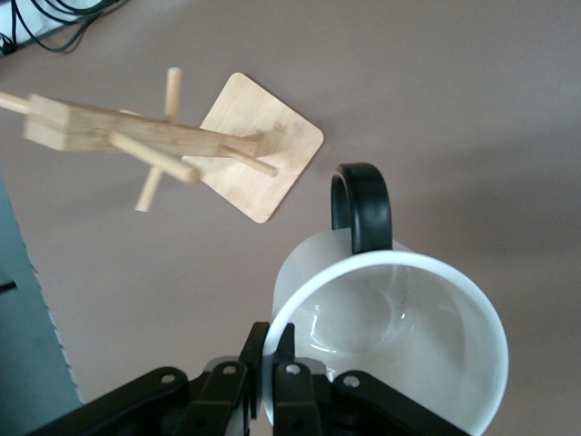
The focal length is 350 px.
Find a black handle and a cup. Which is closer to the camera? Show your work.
Black handle: at (359, 199), depth: about 13.1 cm
Cup: at (378, 308), depth: about 20.1 cm
Comparison: 13.1 < 20.1
Answer: black handle
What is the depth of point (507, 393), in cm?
49.2
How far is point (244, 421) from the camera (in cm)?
11.6
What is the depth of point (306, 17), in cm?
47.1
